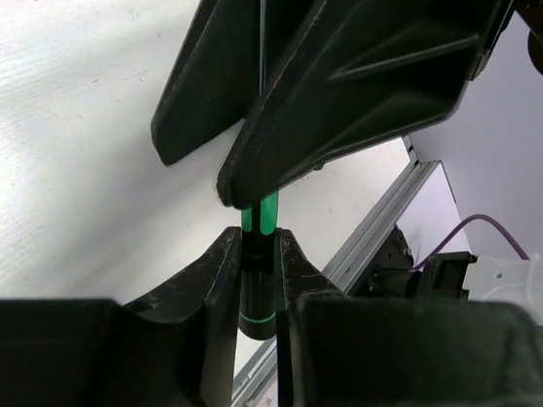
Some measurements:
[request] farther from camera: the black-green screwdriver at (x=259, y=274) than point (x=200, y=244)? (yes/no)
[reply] no
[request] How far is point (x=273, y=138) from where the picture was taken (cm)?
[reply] 8.3 centimetres
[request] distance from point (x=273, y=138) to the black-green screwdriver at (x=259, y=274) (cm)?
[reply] 7.4 centimetres
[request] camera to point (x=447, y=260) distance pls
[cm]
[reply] 44.5 centimetres
